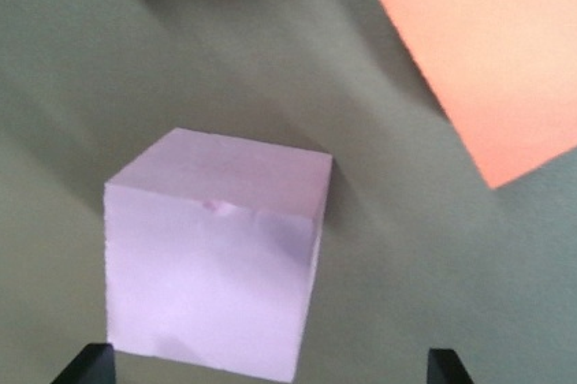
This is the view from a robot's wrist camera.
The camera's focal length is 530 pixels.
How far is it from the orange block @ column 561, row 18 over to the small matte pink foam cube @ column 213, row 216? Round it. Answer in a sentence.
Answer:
The real-world distance between the orange block @ column 561, row 18 and the small matte pink foam cube @ column 213, row 216 is approximately 4 inches.
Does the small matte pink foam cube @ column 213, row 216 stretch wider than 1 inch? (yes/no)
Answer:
yes
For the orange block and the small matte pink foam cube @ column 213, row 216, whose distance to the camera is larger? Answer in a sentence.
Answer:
Measured from the camera, the farther of the orange block and the small matte pink foam cube @ column 213, row 216 is the small matte pink foam cube.
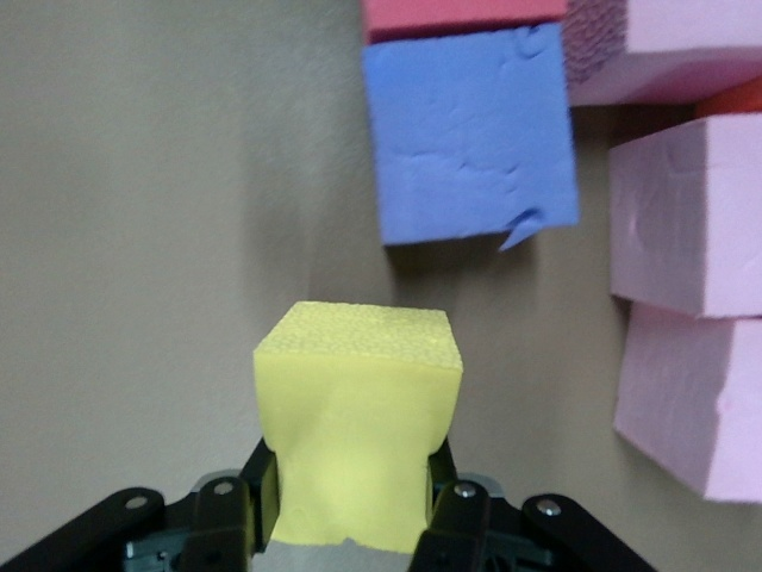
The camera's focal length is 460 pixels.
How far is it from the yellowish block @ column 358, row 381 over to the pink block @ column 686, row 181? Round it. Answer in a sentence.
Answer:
The real-world distance between the yellowish block @ column 358, row 381 and the pink block @ column 686, row 181 is approximately 5 inches.
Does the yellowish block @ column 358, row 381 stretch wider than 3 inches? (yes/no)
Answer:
no
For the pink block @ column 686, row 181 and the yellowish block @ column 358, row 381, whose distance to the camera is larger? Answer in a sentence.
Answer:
Measured from the camera, the farther of the pink block @ column 686, row 181 and the yellowish block @ column 358, row 381 is the pink block.
